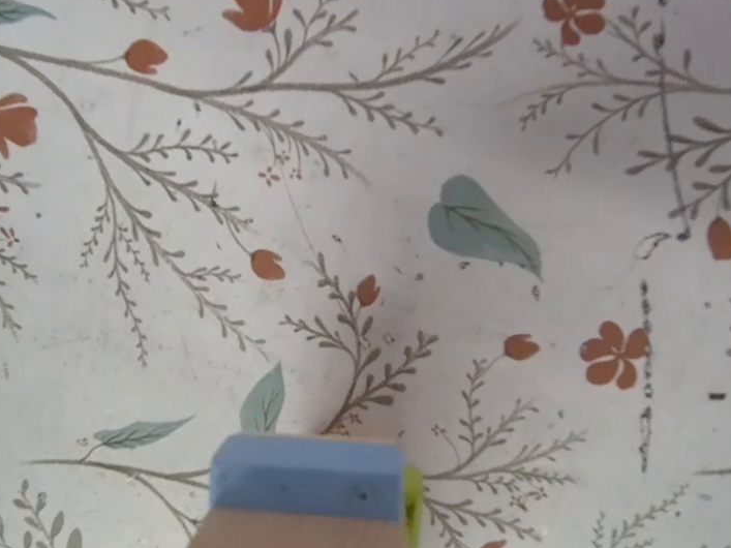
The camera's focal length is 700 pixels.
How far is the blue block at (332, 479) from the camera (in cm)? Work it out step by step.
Physical span ≈ 2.9 cm
Edges: (211, 468), (404, 486)
Apparent span = √((404 − 211)² + (486 − 468)²) = 194 px
Distance from the camera = focal length × physical span / apparent span = 700 × 2.9 / 194 = 10.5 cm
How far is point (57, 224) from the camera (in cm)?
19.5
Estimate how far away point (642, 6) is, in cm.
17.1
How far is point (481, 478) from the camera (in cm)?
18.6
